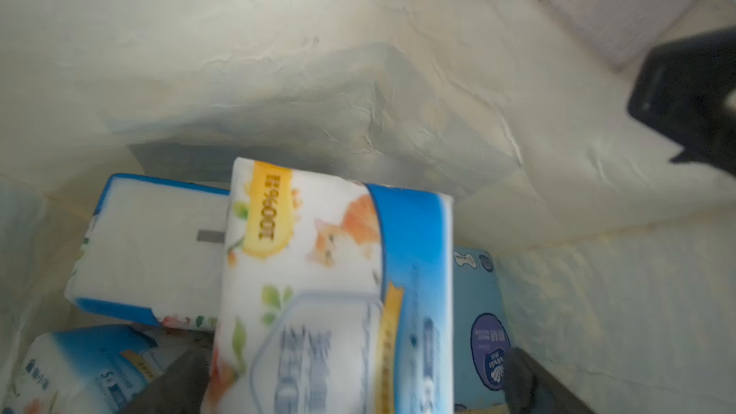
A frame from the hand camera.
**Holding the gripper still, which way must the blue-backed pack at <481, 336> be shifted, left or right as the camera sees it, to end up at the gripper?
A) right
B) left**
B)

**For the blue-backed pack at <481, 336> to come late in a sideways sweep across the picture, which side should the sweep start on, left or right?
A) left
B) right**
A)

